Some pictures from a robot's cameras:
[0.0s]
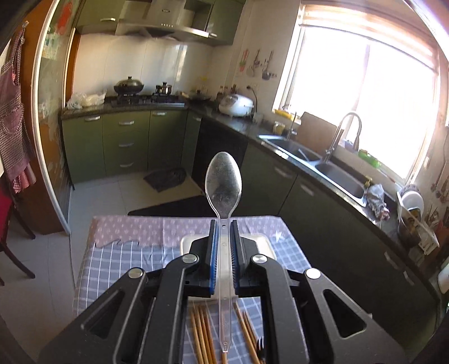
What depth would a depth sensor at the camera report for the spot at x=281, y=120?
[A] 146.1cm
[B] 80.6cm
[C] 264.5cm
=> A
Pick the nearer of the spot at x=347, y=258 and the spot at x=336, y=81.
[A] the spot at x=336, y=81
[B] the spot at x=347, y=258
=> B
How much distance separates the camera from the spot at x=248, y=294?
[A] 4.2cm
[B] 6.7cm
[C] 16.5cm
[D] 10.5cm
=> B
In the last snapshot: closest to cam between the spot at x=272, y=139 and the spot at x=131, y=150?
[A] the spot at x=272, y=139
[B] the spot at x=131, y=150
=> A
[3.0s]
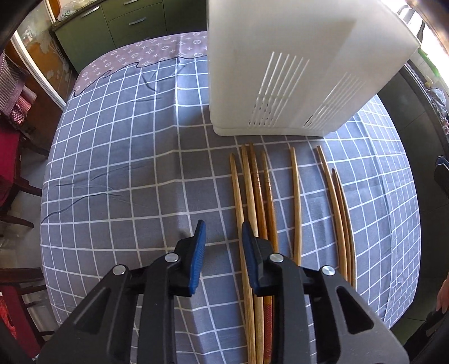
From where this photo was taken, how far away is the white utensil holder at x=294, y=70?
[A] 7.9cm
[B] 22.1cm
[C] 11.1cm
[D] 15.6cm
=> A
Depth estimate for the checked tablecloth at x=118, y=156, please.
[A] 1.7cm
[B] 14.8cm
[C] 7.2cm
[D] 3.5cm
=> B
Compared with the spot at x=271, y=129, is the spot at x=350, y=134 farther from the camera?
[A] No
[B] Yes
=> B
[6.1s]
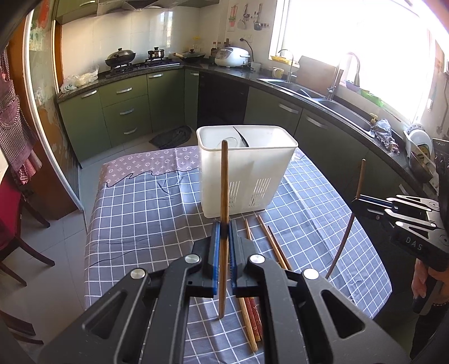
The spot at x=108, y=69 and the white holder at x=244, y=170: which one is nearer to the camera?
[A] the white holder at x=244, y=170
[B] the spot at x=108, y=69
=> A
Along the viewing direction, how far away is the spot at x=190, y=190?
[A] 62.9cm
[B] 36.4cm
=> B
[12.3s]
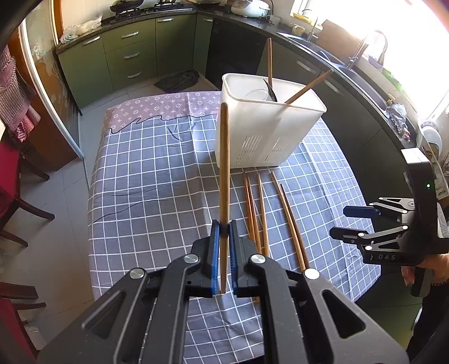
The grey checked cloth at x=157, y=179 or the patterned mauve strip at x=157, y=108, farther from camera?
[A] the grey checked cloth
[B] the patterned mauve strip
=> B
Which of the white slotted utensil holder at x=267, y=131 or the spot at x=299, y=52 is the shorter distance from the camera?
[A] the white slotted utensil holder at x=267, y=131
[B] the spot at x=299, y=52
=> A
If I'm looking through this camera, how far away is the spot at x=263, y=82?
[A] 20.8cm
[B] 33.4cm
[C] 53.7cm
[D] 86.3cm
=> A
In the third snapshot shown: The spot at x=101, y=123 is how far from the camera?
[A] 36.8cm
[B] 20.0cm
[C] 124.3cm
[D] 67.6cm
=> C
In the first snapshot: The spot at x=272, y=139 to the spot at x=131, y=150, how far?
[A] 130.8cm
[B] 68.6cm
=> A
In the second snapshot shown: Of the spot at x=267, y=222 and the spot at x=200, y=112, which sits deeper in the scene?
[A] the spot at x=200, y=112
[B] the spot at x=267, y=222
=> A
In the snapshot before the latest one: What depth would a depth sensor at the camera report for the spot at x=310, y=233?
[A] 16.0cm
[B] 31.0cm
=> B
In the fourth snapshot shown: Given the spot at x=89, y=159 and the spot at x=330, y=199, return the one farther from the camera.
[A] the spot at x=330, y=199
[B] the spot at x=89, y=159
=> B
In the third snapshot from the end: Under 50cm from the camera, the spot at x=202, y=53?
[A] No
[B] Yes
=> B
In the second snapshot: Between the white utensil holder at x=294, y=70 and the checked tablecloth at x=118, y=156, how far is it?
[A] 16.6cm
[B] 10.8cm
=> A
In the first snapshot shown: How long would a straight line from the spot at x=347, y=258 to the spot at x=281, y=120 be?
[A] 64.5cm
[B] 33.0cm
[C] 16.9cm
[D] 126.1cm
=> D
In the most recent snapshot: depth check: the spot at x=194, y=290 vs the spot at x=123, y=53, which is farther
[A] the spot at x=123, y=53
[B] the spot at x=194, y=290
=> A
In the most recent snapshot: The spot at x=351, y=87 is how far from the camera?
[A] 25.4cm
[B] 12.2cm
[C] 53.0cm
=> C
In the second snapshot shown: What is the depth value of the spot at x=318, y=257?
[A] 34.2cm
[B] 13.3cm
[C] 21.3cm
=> B
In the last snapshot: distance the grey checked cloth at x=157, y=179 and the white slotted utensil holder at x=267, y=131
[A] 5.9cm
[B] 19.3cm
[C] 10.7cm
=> B
